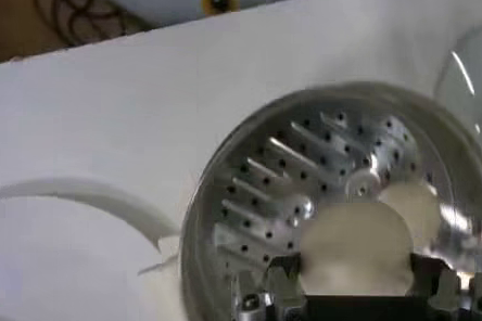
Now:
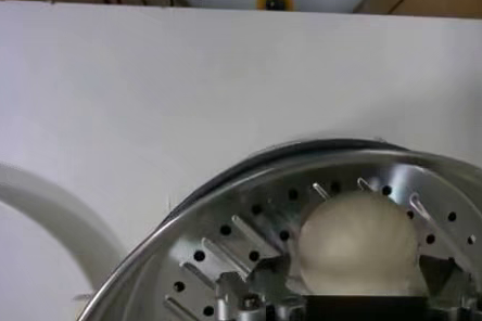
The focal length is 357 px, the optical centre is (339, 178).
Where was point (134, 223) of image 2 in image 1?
[168, 196]
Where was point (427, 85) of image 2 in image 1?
[358, 37]
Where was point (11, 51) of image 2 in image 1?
[43, 89]
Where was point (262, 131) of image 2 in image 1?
[243, 103]
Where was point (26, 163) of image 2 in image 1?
[78, 170]
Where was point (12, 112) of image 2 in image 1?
[57, 134]
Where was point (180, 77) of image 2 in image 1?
[171, 77]
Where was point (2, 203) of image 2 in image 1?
[74, 200]
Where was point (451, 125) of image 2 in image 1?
[384, 63]
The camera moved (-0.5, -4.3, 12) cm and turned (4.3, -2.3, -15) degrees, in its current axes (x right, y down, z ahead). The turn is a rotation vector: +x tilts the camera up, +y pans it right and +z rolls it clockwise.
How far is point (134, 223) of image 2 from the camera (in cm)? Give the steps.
In image 1: (168, 196)
Lens distortion: small
Corrected for the turn = (168, 196) rotated by (-4.3, 2.3, 15) degrees = (183, 180)
Parallax in x = 183 - 134 = 49 px
Pixels from centre = 183 - 339 = -156 px
Depth = (focal length × move right - pixels from centre × move ahead) / parallax = (357 × (-0.5) - (-156) × 12) / 49 = (-178.5 - (-1872)) / 49 = 1693.5 / 49 = 34.6 cm
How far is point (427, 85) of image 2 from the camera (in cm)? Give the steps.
In image 1: (358, 37)
Lens distortion: small
Corrected for the turn = (358, 37) rotated by (-4.3, 2.3, 15) degrees = (403, 78)
Parallax in x = 403 - 427 = -24 px
Pixels from centre = 403 - 339 = 64 px
Depth = (focal length × move right - pixels from centre × move ahead) / parallax = (357 × (-0.5) - 64 × 12) / (-24) = (-178.5 - 768) / (-24) = -946.5 / (-24) = 39.4 cm
